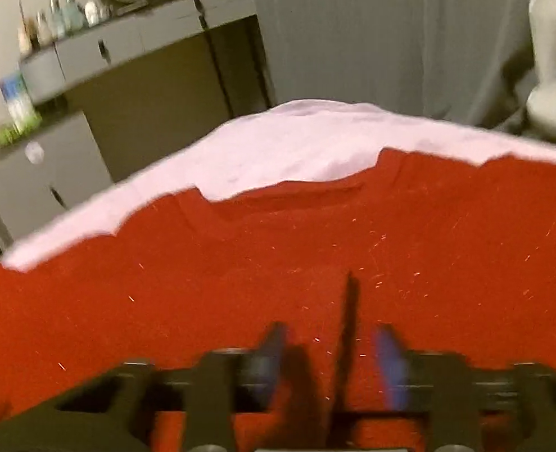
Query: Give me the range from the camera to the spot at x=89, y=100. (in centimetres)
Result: 147.3
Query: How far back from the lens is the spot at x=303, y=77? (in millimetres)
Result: 1495
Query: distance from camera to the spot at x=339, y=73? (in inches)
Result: 53.0
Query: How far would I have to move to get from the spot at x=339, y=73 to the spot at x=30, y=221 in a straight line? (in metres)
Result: 1.152
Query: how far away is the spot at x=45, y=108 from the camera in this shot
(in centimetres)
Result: 132.7
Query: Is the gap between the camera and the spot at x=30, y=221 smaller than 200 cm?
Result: Yes
